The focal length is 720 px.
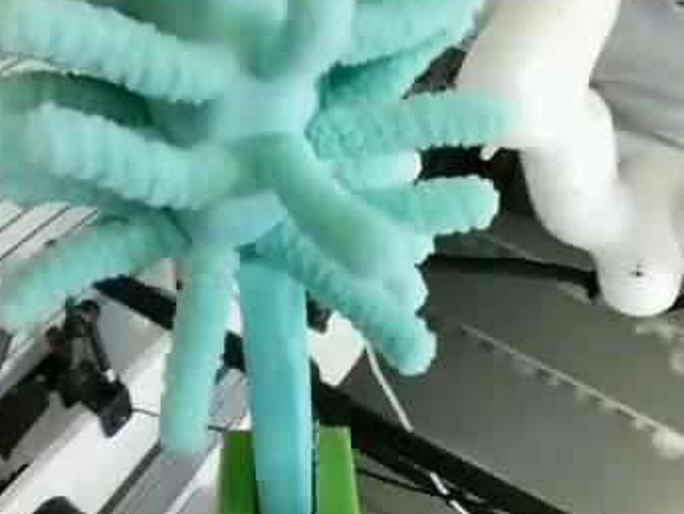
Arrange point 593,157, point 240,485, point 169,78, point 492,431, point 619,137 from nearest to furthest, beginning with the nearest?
1. point 169,78
2. point 240,485
3. point 593,157
4. point 619,137
5. point 492,431

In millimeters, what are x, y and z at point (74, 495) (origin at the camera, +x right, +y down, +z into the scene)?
(-295, 263, 728)

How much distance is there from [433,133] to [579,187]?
2.312ft

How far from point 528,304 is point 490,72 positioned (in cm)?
285.9

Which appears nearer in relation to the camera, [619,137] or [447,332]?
[619,137]

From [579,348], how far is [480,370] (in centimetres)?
51.4

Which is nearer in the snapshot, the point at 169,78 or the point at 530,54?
the point at 169,78

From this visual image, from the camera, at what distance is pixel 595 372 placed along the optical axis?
310.8 centimetres

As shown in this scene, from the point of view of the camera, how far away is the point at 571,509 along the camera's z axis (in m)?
2.64

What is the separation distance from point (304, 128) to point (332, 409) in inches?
15.48

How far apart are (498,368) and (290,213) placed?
3.12m

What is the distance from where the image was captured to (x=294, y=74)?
0.314ft

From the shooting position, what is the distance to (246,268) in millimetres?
108

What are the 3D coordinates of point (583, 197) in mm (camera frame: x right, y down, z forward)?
(273, -69, 782)

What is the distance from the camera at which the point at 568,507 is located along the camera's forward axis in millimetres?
2643

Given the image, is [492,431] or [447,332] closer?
[492,431]

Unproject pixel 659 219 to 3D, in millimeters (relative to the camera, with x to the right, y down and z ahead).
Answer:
(383, -49, 812)

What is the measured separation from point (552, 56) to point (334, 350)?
80.6cm

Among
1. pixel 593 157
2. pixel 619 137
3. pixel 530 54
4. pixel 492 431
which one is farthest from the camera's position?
pixel 492 431

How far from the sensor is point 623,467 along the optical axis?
9.097 feet

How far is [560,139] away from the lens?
2.193 ft

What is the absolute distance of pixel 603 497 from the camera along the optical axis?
2.67 metres

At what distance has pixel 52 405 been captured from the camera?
738 millimetres
